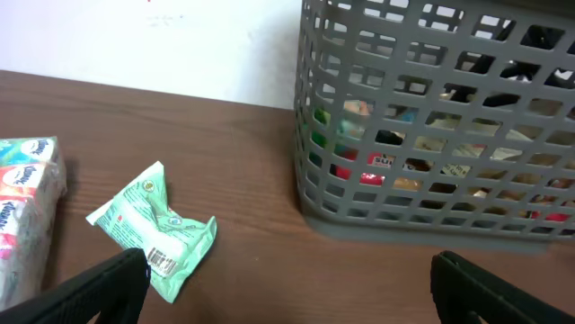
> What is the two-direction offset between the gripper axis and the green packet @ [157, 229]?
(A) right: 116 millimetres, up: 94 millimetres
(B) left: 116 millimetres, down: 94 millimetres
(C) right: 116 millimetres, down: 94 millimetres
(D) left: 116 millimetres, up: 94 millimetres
(B) left: 116 millimetres, down: 94 millimetres
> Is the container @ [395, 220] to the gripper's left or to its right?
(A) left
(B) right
(B) right
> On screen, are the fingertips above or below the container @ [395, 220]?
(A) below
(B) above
(A) below
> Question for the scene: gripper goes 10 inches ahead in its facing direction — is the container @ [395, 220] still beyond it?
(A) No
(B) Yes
(A) No
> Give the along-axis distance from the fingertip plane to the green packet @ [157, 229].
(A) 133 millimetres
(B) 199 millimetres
(A) 133 millimetres
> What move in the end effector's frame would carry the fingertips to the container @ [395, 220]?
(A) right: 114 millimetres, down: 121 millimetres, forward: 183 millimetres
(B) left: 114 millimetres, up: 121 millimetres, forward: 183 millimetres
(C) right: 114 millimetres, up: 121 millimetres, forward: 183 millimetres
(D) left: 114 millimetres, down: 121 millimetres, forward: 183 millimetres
(A) right: 114 millimetres, down: 121 millimetres, forward: 183 millimetres
